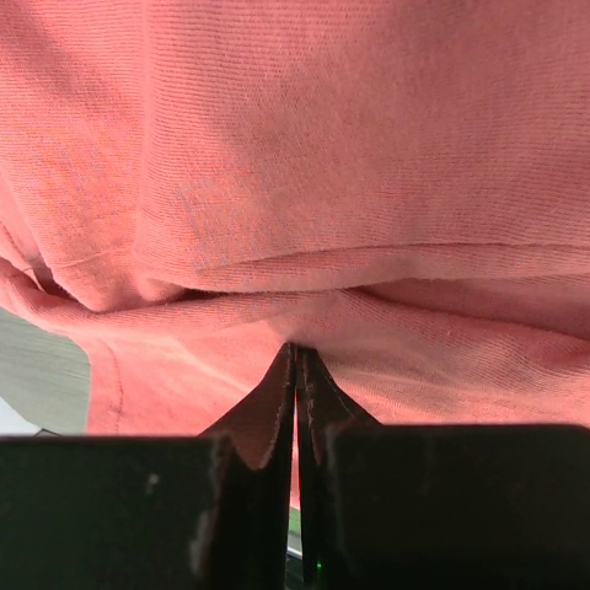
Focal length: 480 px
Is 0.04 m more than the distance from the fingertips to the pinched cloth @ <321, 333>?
Yes
